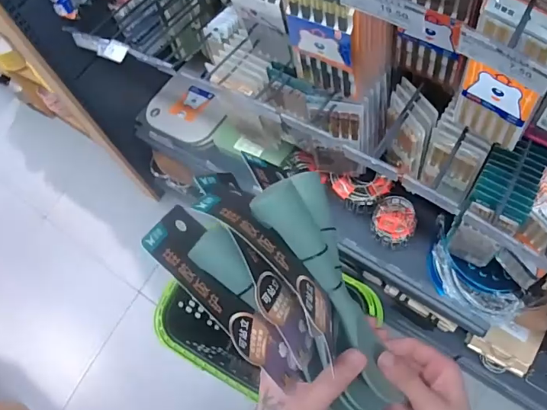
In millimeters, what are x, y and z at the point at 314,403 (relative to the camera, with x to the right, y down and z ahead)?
(31, 155, 346)

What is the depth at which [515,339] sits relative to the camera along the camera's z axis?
118.4 cm

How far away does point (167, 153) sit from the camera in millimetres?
1443

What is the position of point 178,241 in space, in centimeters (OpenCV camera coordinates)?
(-7.2, 2.7, 35.4)

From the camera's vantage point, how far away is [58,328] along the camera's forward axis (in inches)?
62.91

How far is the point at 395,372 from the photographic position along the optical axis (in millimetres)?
371

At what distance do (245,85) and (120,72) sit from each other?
19.45 inches

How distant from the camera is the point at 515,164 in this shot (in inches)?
29.80

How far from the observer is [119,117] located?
54.61 inches

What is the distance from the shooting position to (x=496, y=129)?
0.689 meters

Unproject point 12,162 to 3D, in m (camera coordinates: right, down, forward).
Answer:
(-1.159, -0.230, 1.876)

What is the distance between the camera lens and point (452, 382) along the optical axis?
378mm

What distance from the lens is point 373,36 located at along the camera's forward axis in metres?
0.682
